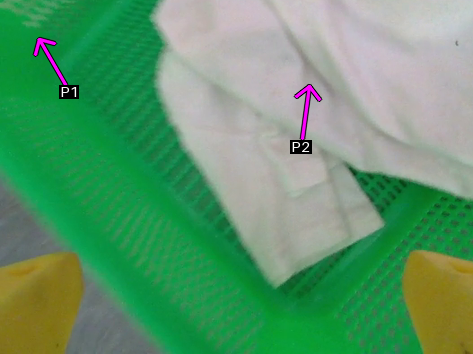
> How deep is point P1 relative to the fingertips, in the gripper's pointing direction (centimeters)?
21.2 cm.
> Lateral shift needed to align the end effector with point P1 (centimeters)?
15.9 cm left.
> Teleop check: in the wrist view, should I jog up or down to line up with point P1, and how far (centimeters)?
2.1 cm up.
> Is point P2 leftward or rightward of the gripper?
Right.
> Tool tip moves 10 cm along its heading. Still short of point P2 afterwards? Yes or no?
Yes.
